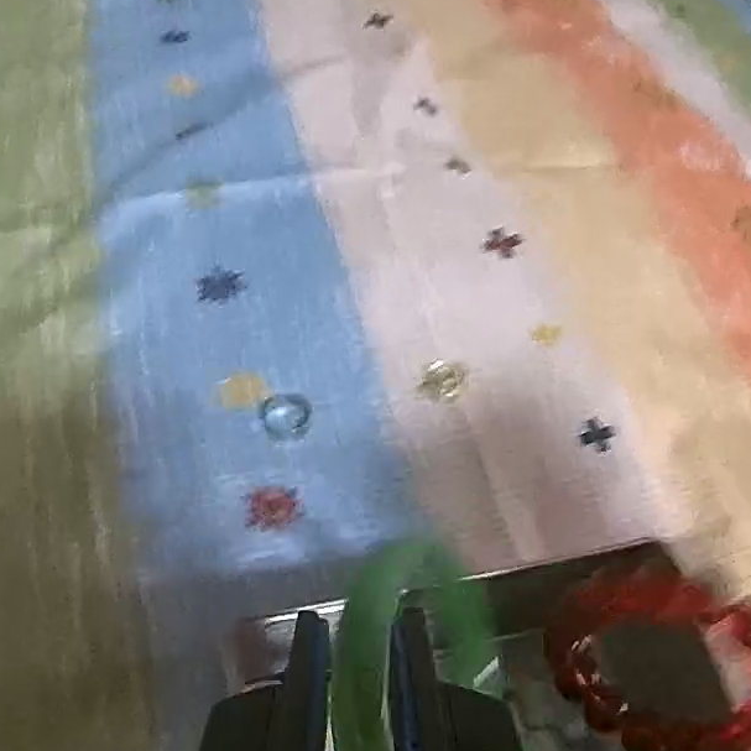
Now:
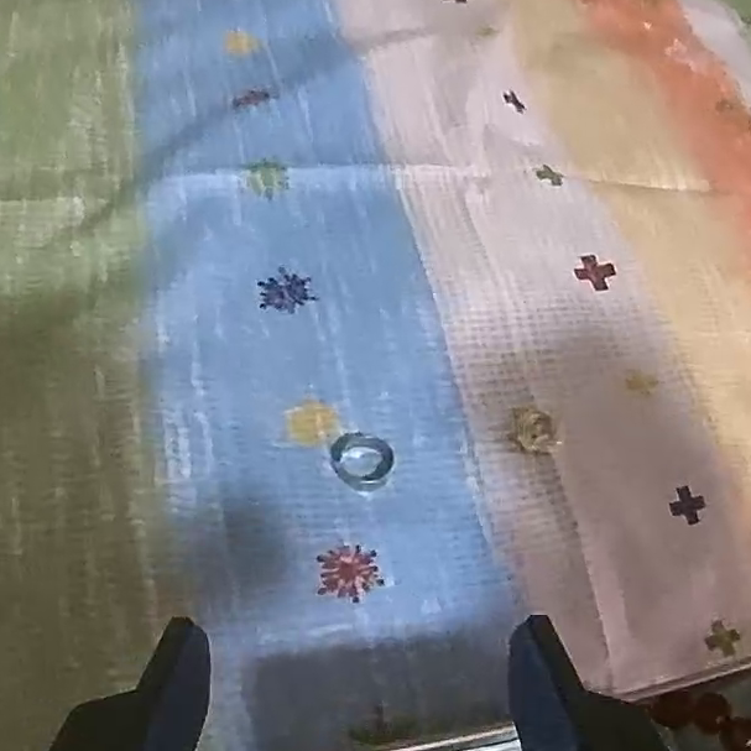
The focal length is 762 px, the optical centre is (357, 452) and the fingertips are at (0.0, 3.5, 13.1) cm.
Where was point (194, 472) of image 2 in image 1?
[141, 436]
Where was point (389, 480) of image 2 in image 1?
[309, 431]
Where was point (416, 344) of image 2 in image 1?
[333, 318]
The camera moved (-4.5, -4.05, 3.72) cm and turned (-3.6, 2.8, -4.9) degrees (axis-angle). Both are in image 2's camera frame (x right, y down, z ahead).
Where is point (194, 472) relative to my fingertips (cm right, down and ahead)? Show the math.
In image 1: (141, 436)
Lens distortion: small
With the camera's turn undone = (141, 436) rotated by (3.6, -2.8, 4.9) degrees = (104, 367)
Shift in y = 367 − 472 = -105 px
Pixels from centre = 367 − 452 = -85 px
Depth = (focal length × move down − pixels from centre × move ahead) ÷ shift = (762 × (-4.05) − (-85) × 3.72) ÷ (-105) = (-3086.1 − (-316.2)) ÷ (-105) = -2769.9 ÷ (-105) = 26.4 cm
Right of the camera = (x − centre x) × depth ÷ focal length = (194 − 357) × 26.4 ÷ 762 = -5.6 cm
Down from the camera = (y − centre y) × depth ÷ focal length = (472 − 452) × 26.4 ÷ 762 = 0.7 cm
From the fingertips = (right, down, depth) − fingertips = (-5.6, 0.7, 26.4) − (0.0, 3.5, 13.1) = (-5.6, -2.8, 13.3) cm
Between the fingers? no
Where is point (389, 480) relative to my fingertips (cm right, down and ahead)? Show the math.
In image 1: (309, 431)
Lens distortion: small
With the camera's turn undone = (309, 431) rotated by (3.6, -2.8, 4.9) degrees = (275, 377)
Shift in x = 275 − 389 = -114 px
Pixels from centre = 275 − 357 = -82 px
Depth = (focal length × move right − pixels from centre × move ahead) ÷ shift = (762 × (-4.5) − (-82) × 3.72) ÷ (-114) = (-3429 − (-305.04)) ÷ (-114) = -3123.96 ÷ (-114) = 27.4 cm
Right of the camera = (x − centre x) × depth ÷ focal length = (389 − 357) × 27.4 ÷ 762 = 1.2 cm
Down from the camera = (y − centre y) × depth ÷ focal length = (480 − 452) × 27.4 ÷ 762 = 1.0 cm
From the fingertips = (right, down, depth) − fingertips = (1.2, 1.0, 27.4) − (0.0, 3.5, 13.1) = (1.2, -2.5, 14.3) cm
Between the fingers? no
